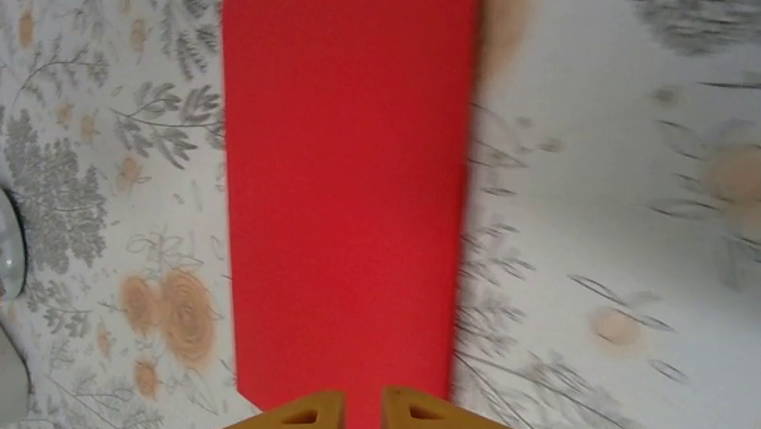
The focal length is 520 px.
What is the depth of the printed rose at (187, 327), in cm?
24.9
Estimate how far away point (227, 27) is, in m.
0.190
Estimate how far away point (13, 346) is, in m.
0.389
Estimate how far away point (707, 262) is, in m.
0.109
